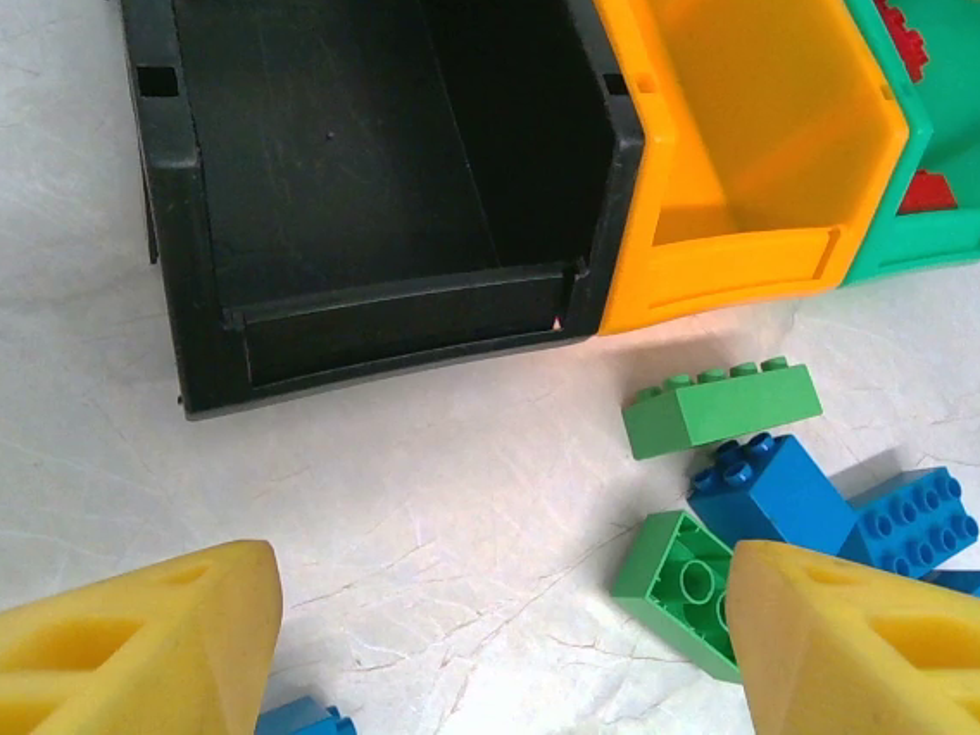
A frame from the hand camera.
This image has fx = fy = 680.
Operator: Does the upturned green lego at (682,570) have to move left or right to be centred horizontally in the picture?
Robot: Left
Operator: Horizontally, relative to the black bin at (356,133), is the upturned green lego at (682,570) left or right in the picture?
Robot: Right
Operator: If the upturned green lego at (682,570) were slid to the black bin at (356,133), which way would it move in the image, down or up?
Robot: Up
